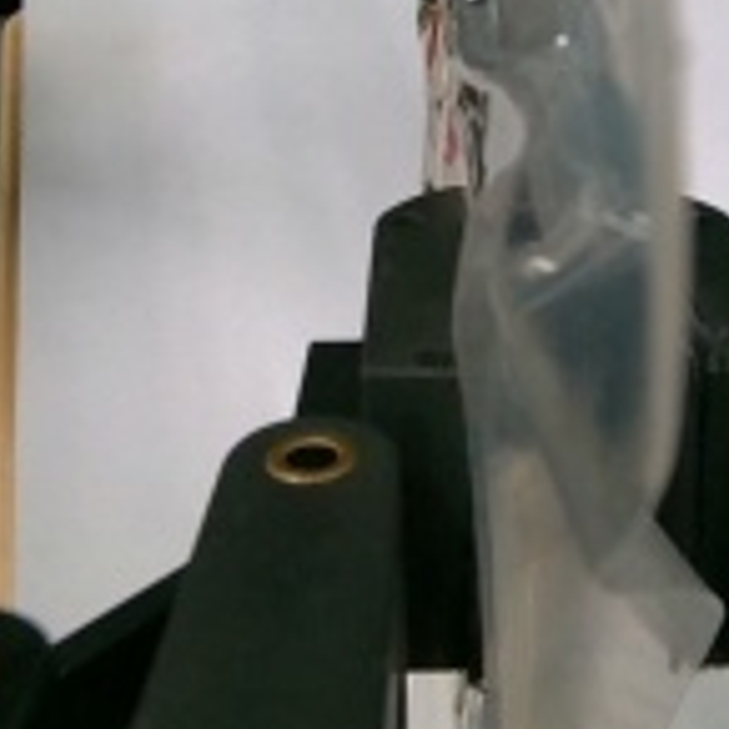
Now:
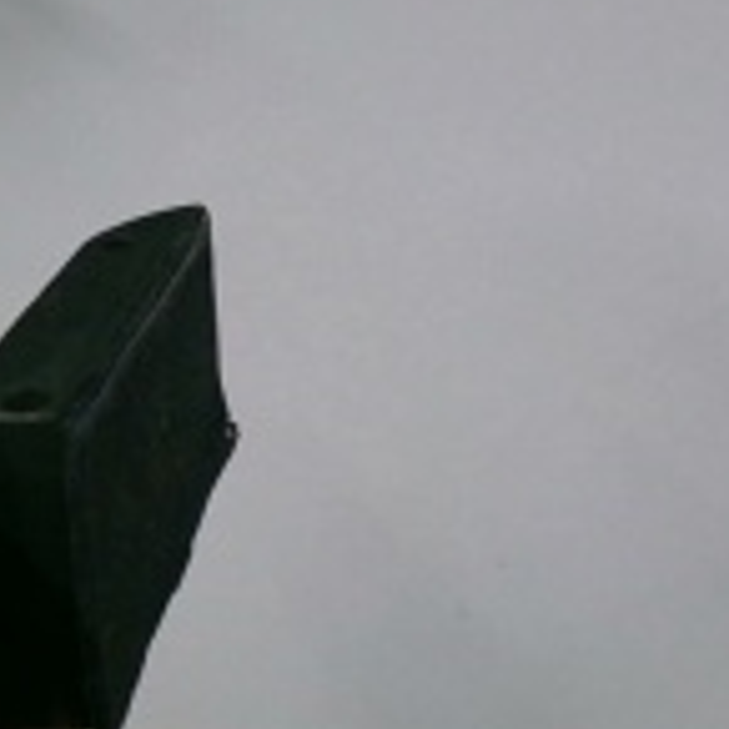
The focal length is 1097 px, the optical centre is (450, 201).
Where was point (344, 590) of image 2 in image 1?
out of view
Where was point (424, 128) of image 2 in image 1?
hidden
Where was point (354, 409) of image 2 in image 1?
hidden
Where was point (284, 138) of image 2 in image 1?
hidden
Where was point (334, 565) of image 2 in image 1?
out of view
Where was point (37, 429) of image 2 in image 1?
on the gripper
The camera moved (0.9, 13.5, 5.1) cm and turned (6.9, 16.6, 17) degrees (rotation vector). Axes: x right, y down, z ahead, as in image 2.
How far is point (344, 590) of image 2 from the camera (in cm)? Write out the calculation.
Same point in image 1: out of view, so can't triangulate
Depth by eye ≈ 21.6 cm
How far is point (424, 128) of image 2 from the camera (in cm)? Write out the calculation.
Same point in image 1: hidden, so can't triangulate
Depth by eye ≈ 34.4 cm
